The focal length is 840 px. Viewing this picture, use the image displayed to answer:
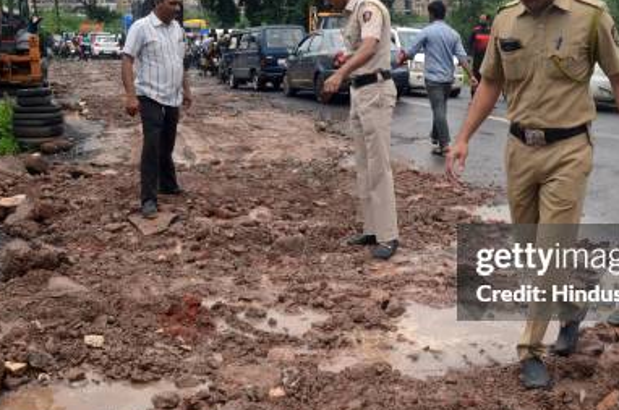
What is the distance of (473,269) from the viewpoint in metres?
5.55

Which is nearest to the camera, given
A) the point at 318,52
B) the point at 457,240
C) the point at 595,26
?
the point at 595,26

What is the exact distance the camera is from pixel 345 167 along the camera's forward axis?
977cm

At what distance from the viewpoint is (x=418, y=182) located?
28.5ft

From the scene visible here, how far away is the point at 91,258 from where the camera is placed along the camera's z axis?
19.4 feet

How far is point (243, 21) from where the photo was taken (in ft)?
154

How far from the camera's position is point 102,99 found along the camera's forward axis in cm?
1935

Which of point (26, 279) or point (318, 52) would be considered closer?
point (26, 279)

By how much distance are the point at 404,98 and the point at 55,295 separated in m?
14.9

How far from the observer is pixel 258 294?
517cm

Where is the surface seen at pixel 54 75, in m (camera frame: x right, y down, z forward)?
(-9.31, -4.76, 31.27)

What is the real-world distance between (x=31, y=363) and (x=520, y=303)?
2696 millimetres

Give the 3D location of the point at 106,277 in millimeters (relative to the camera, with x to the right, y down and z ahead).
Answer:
(-1275, 455, 5428)

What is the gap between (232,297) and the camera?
5101 millimetres

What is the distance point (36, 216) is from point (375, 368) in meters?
3.86

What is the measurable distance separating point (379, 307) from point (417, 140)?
7.66 m

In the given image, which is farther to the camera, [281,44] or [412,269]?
[281,44]

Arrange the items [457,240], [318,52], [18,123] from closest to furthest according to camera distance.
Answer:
[457,240]
[18,123]
[318,52]

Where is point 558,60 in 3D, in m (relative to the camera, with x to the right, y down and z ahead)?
(1.07, -0.62, 3.53)

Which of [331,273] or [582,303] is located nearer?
[582,303]

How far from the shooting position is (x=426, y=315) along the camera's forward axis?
4.76 m

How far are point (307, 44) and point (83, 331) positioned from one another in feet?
50.1

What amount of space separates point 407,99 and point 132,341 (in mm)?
14835
